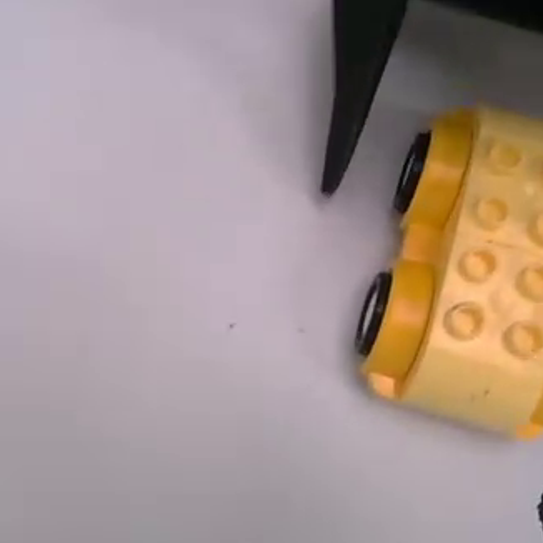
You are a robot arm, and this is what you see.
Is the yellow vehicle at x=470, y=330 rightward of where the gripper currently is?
yep
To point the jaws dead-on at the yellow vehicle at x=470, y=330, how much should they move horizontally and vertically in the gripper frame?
right by 2.6 in, down by 0.8 in
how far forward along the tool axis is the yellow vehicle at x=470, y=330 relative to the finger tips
about 3.0 in
